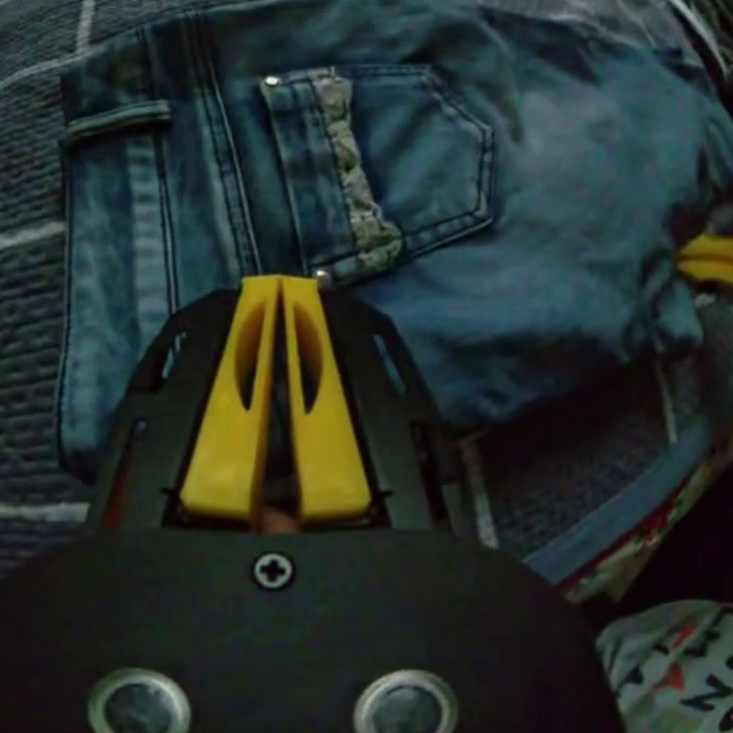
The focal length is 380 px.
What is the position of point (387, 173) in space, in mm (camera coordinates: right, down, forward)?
(20, -139, 255)

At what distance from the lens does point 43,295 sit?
204 millimetres

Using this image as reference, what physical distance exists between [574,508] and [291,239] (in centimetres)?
32.5

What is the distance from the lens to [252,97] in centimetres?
22.7

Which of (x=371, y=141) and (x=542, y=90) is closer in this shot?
(x=371, y=141)

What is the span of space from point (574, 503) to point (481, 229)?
246mm

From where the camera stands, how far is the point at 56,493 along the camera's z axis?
0.20m

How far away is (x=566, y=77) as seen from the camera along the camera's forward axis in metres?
0.35

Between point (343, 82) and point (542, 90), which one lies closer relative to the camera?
point (343, 82)

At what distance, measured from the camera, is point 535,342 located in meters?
0.25

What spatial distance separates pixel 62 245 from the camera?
0.689ft

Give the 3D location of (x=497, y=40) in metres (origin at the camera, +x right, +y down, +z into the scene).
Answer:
(0.163, -0.326, 0.298)

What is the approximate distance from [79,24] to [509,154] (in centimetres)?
47.4

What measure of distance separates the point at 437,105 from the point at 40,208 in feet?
1.14

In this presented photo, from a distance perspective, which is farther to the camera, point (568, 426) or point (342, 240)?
point (568, 426)

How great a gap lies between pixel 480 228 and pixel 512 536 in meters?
0.24

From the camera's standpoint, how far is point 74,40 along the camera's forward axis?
8.21 inches

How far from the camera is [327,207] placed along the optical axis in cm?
24.0

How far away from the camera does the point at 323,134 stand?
242 millimetres

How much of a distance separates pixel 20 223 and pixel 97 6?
0.953ft

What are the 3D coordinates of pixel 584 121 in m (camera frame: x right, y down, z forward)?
(0.260, -0.247, 0.333)
